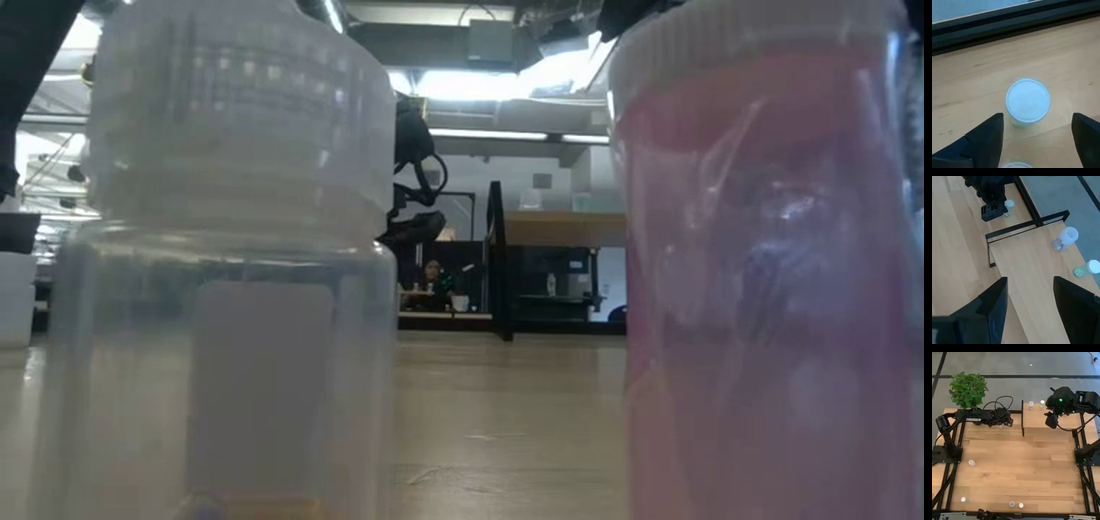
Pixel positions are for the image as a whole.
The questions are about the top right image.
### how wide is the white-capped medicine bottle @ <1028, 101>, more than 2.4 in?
no

